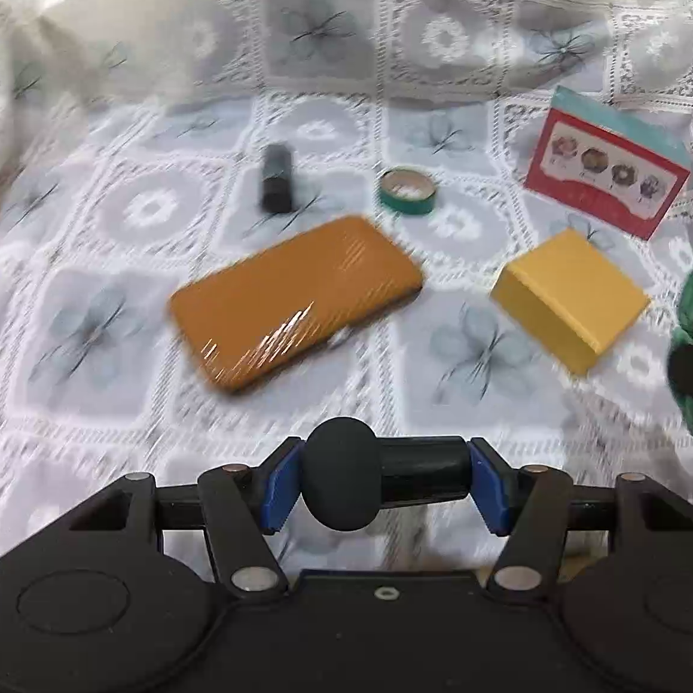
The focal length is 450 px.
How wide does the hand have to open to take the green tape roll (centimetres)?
4.7 centimeters.
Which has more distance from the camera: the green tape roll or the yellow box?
The green tape roll.
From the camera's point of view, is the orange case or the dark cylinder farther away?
The dark cylinder.
